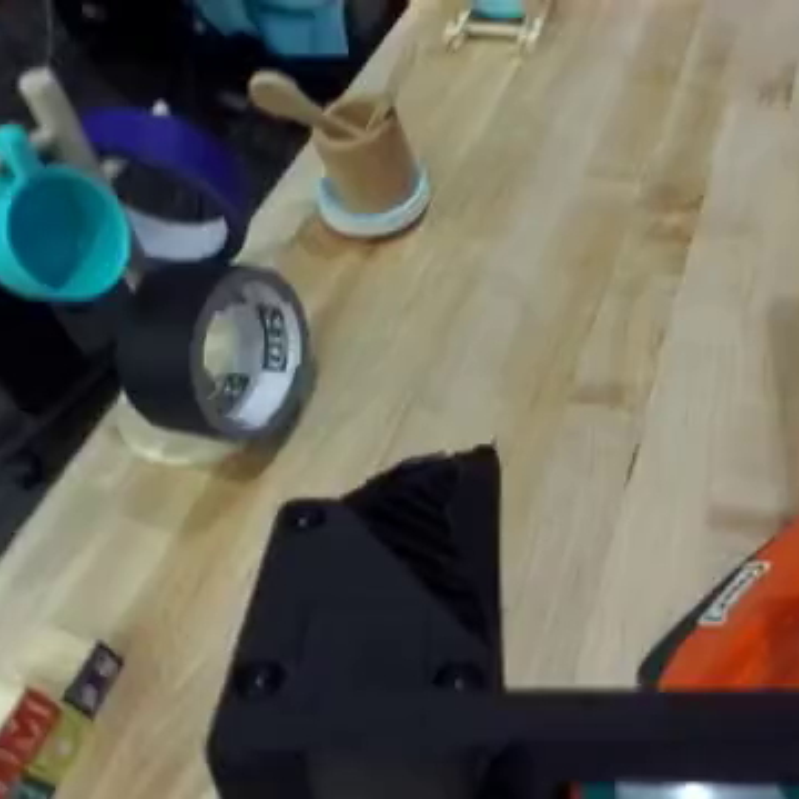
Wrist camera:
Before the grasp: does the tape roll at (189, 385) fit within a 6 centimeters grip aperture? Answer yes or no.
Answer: No
